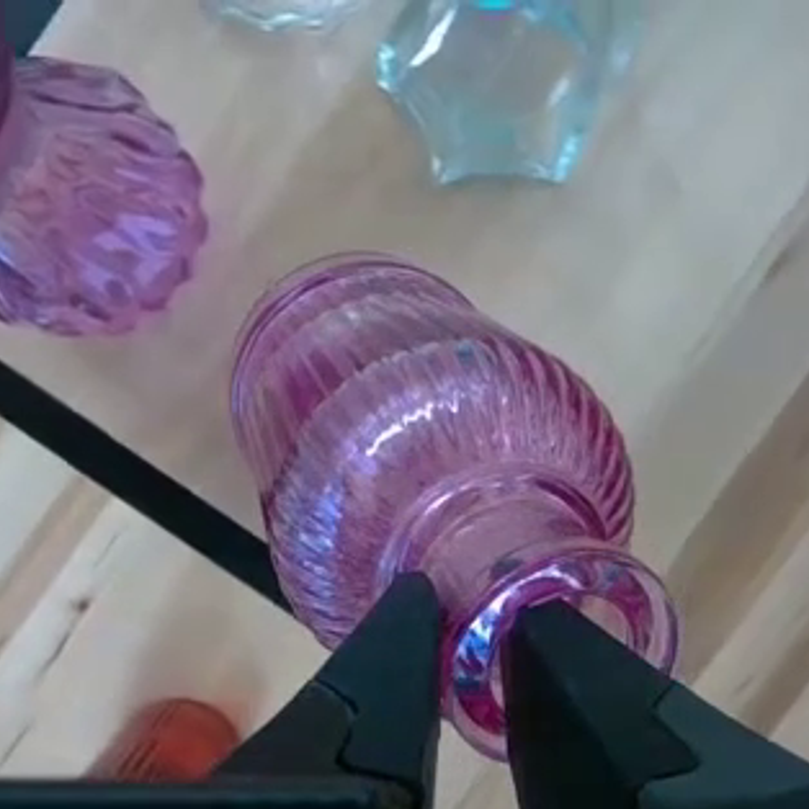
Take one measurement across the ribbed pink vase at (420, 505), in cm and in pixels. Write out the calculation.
Physical span ≈ 5.4 cm
Opposite edges: (274, 550), (621, 444)
Apparent span = sqrt((621 - 274)^2 + (550 - 444)^2) = 363 px
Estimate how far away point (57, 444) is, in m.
0.197
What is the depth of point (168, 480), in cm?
19.9
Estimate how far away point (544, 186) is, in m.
0.227
